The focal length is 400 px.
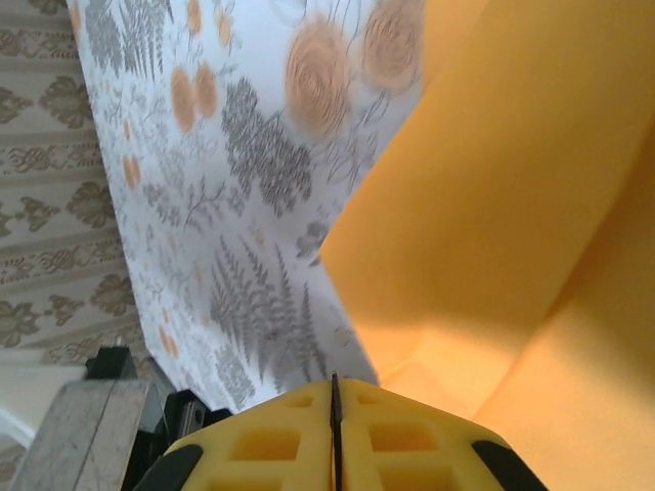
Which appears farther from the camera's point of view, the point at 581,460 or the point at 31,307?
the point at 31,307

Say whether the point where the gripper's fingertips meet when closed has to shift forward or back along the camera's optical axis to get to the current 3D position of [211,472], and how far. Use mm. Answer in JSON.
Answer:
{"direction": "back", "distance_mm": 38}

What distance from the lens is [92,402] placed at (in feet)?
0.328

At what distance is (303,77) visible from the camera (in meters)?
0.154

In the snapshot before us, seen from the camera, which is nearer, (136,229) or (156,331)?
(136,229)

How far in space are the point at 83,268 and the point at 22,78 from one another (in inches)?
10.32

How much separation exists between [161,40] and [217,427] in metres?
0.277

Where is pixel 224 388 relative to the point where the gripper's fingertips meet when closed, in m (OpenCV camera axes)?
(-0.091, 0.085, 0.244)

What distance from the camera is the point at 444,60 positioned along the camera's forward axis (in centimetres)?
10.4

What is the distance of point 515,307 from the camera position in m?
0.103

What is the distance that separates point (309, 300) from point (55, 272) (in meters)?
0.534

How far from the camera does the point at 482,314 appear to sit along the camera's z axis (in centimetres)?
11.0

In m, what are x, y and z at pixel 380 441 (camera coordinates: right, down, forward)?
(0.009, 0.035, 0.071)

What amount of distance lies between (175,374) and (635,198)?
1.676 ft

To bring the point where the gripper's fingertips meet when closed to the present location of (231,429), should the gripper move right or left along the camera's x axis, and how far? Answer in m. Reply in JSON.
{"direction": "left", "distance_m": 0.018}

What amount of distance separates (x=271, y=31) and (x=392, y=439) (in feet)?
0.517

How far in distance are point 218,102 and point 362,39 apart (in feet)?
0.388

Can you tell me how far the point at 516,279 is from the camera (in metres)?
0.100

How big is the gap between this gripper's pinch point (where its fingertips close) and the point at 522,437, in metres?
0.059

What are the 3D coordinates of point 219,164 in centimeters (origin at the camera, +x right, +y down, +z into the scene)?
(-6.6, -4.8, 23.7)

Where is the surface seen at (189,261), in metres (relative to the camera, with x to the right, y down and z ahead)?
(-0.116, 0.013, 0.330)

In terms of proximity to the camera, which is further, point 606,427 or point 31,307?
point 31,307

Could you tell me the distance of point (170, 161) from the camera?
1.012 feet

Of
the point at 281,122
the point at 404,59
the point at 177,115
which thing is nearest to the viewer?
the point at 404,59

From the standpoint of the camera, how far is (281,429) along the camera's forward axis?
70 millimetres

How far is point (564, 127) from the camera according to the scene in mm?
81

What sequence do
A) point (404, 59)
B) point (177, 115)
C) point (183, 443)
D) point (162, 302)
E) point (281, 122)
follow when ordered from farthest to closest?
1. point (162, 302)
2. point (177, 115)
3. point (281, 122)
4. point (404, 59)
5. point (183, 443)
